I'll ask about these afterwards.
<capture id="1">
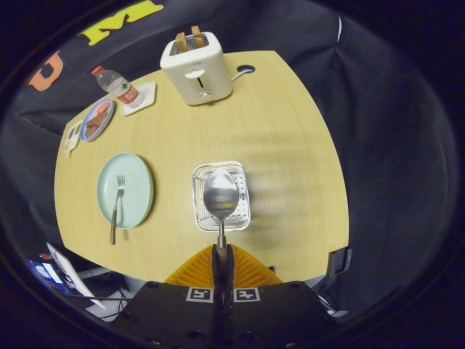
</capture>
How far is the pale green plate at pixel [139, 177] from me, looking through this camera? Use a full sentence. The camera is separated from the pale green plate at pixel [139, 177] by 33.1 cm.
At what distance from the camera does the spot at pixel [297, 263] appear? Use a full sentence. Seen from the camera, the spot at pixel [297, 263] lies at a depth of 26.2 cm.
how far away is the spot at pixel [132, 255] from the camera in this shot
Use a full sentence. The spot at pixel [132, 255] appears at a camera distance of 29.9 cm.
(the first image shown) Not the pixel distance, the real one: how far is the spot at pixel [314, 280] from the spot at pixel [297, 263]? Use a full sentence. The real-world distance between the spot at pixel [314, 280] and the spot at pixel [297, 263] is approximately 9.3 cm.
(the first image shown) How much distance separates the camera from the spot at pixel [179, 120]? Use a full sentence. The spot at pixel [179, 120] appears at a camera distance of 35.9 cm.
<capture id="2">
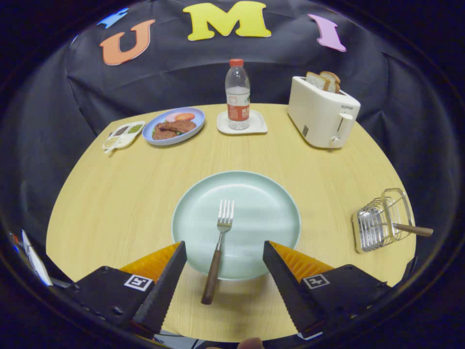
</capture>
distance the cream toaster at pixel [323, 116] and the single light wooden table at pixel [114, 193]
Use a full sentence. The straight-line distance between the cream toaster at pixel [323, 116] and the single light wooden table at pixel [114, 193] is 53.6 cm.
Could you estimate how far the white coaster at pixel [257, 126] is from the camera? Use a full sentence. The white coaster at pixel [257, 126] appears at a camera distance of 44.0 cm.
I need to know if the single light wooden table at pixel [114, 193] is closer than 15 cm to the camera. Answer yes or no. no
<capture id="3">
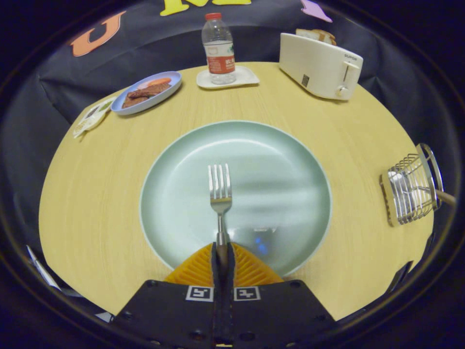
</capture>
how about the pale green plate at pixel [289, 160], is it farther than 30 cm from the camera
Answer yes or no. no
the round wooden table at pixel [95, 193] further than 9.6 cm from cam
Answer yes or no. yes
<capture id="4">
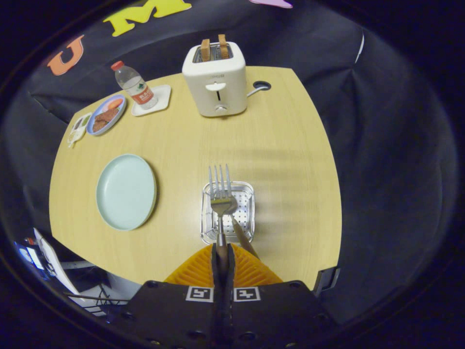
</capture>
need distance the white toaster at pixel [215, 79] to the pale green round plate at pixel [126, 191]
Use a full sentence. Measured in 3D, the distance from the white toaster at pixel [215, 79] to the pale green round plate at pixel [126, 191] is 35.8 cm.
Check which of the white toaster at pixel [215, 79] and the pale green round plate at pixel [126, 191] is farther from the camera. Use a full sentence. Between the pale green round plate at pixel [126, 191] and the white toaster at pixel [215, 79], the one that lies farther from the camera is the pale green round plate.
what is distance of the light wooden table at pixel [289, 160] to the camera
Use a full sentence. In this image, the depth of the light wooden table at pixel [289, 160] is roughly 34.0 cm.
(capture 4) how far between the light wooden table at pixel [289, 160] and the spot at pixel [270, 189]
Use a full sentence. The spot at pixel [270, 189] lies at a distance from the light wooden table at pixel [289, 160] of about 9.2 cm.
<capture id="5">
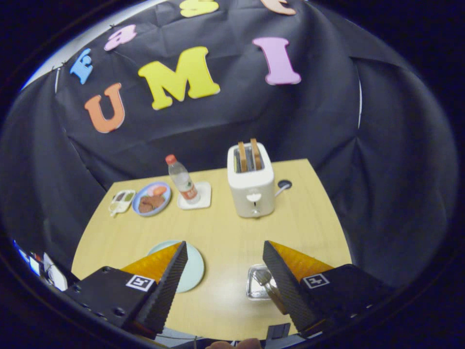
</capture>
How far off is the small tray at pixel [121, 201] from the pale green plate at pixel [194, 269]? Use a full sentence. The vector from the pale green plate at pixel [194, 269] to the small tray at pixel [121, 201] has a length of 53.8 cm.
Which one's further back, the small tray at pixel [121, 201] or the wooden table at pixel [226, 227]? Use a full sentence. Between the small tray at pixel [121, 201] and the wooden table at pixel [226, 227], the greater distance from the camera belongs to the small tray.
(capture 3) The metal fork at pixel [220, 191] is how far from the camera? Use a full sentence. From the lens, the metal fork at pixel [220, 191] is about 17.3 cm away.
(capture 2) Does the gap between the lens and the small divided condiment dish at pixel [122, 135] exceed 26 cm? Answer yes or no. yes
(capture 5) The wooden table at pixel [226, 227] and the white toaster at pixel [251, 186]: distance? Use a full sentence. The estimated distance from the white toaster at pixel [251, 186] to the wooden table at pixel [226, 227] is 19.1 cm.
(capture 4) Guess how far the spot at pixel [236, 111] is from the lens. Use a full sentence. The camera sees the spot at pixel [236, 111] at a depth of 34.8 cm.
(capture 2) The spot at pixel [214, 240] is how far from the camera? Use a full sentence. From the lens, the spot at pixel [214, 240] is about 22.9 cm away.
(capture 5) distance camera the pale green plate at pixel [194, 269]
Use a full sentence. Relative to the camera, the pale green plate at pixel [194, 269] sits at a depth of 34.7 cm.
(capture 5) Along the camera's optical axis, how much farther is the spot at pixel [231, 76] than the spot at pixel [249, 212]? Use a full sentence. Along the optical axis, the spot at pixel [231, 76] lies beyond the spot at pixel [249, 212] by 9.8 cm.
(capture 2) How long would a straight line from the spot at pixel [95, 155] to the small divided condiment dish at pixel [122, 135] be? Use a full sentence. The real-world distance between the spot at pixel [95, 155] and the small divided condiment dish at pixel [122, 135] is approximately 14.8 cm.
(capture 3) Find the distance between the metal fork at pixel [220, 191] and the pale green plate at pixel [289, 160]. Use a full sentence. The metal fork at pixel [220, 191] and the pale green plate at pixel [289, 160] are 9.7 cm apart.
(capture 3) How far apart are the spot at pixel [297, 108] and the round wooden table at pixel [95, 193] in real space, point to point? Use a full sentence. Measured point to point, the spot at pixel [297, 108] and the round wooden table at pixel [95, 193] are 40.8 cm apart.
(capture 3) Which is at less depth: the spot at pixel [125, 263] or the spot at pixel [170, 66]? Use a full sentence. Between the spot at pixel [125, 263] and the spot at pixel [170, 66], the one more in the foreground is the spot at pixel [125, 263].
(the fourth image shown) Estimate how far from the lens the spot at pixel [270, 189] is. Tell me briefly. The spot at pixel [270, 189] sits 32.3 cm from the camera.
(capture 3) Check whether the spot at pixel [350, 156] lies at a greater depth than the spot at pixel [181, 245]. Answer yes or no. yes
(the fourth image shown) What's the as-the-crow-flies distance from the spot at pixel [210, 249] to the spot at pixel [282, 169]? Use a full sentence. The spot at pixel [210, 249] and the spot at pixel [282, 169] sit about 26.5 cm from each other.
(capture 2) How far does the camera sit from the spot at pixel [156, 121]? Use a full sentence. The distance from the camera to the spot at pixel [156, 121] is 46.6 cm.
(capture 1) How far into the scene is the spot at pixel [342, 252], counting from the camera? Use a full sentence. Seen from the camera, the spot at pixel [342, 252] lies at a depth of 25.1 cm.
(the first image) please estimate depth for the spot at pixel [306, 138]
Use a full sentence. The camera is separated from the spot at pixel [306, 138] by 31.9 cm.
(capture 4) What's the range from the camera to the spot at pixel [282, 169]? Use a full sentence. The range from the camera to the spot at pixel [282, 169] is 33.5 cm.
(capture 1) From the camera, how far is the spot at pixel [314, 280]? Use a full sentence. The camera depth at the spot at pixel [314, 280] is 24.3 cm.
